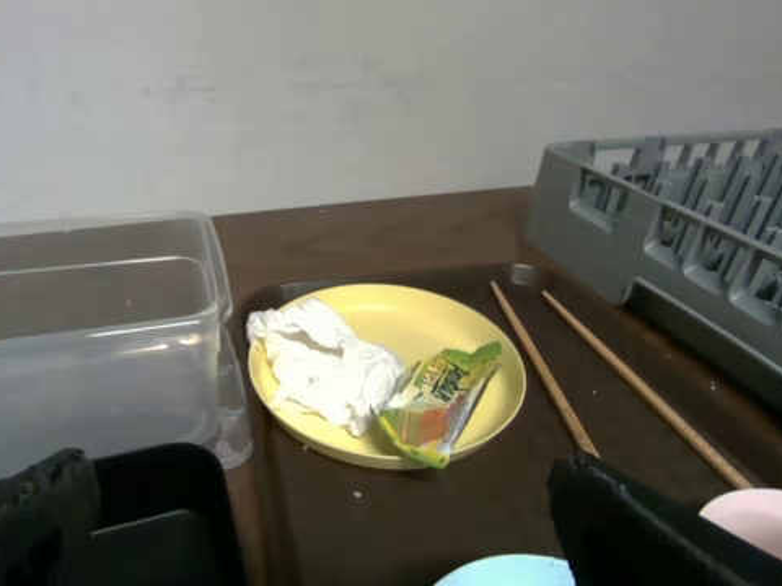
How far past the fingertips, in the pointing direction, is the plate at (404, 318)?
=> 30.0 centimetres
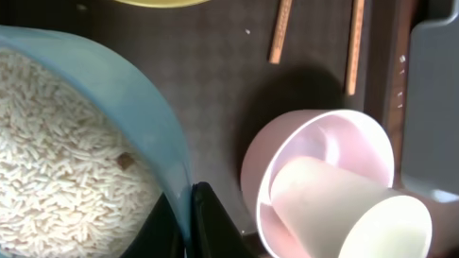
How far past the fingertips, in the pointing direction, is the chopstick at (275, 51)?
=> 15.0 centimetres
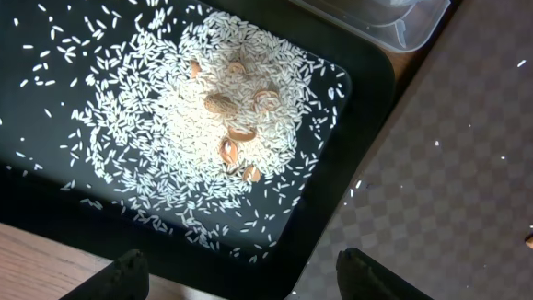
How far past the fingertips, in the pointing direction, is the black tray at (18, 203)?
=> 9.6 centimetres
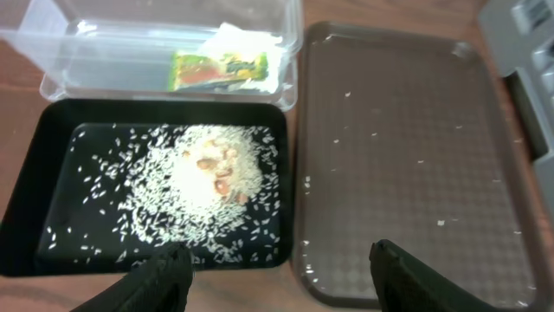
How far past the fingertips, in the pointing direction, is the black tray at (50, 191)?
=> 18.3 centimetres
